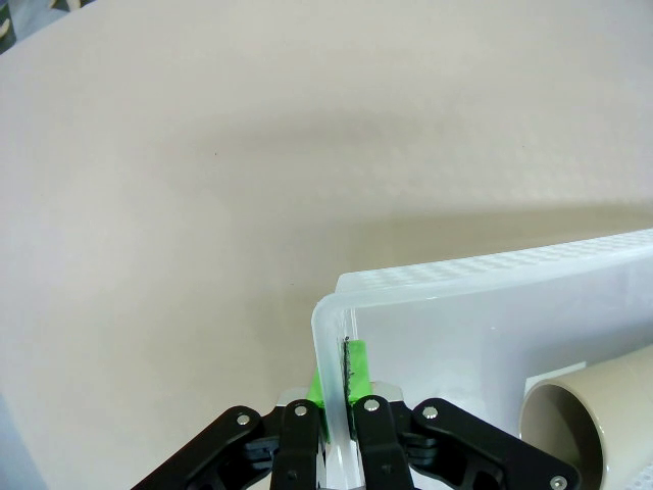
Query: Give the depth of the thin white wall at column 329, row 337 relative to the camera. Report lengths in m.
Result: That's 0.116 m.
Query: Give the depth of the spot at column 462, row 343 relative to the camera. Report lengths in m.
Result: That's 0.201 m.
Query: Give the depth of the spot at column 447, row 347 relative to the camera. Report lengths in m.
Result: That's 0.202 m.
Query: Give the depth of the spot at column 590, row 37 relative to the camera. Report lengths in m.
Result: That's 0.167 m.
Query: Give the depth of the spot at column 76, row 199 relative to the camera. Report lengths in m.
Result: That's 0.221 m.
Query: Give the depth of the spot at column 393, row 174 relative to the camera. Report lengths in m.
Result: That's 0.199 m.
